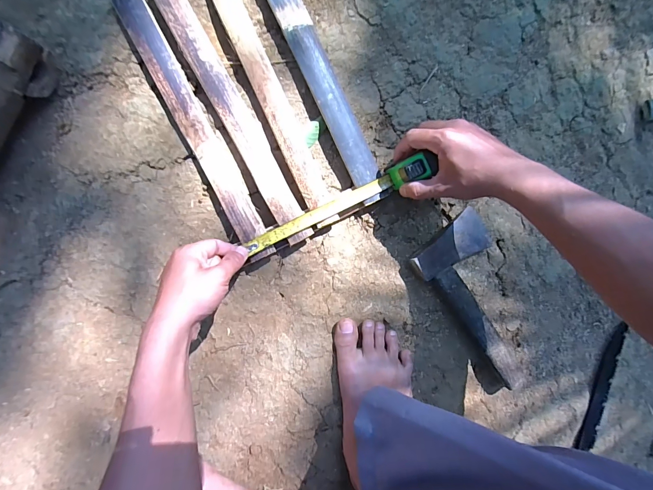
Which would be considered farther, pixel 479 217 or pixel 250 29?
pixel 479 217

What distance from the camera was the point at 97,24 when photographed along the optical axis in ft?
1.362

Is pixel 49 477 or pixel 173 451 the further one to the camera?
pixel 49 477

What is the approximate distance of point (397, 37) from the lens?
0.452 m

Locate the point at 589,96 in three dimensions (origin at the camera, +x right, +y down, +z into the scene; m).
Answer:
(0.400, -0.226, 0.474)

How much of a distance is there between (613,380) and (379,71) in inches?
24.47

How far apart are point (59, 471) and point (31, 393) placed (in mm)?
114

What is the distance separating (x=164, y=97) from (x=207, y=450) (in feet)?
1.527

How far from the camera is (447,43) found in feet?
1.503

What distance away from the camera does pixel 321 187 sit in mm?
435

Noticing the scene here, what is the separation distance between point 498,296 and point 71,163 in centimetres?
61.8

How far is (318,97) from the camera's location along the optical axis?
1.392 ft

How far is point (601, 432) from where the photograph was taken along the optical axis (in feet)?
1.707

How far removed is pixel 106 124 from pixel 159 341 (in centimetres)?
29.0

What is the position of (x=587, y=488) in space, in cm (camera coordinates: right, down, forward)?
(13.1, 12.2, 15.6)

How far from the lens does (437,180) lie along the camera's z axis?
375 mm

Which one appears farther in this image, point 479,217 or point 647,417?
point 647,417

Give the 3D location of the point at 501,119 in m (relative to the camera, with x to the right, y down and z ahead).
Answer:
(0.257, -0.183, 0.464)

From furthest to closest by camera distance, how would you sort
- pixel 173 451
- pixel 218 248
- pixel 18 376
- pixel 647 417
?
pixel 647 417 > pixel 18 376 > pixel 218 248 > pixel 173 451

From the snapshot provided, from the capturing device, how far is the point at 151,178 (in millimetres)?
431

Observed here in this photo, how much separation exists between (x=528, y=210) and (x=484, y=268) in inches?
7.18

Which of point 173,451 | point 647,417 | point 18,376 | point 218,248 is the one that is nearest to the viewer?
point 173,451

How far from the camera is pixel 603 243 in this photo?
0.872ft
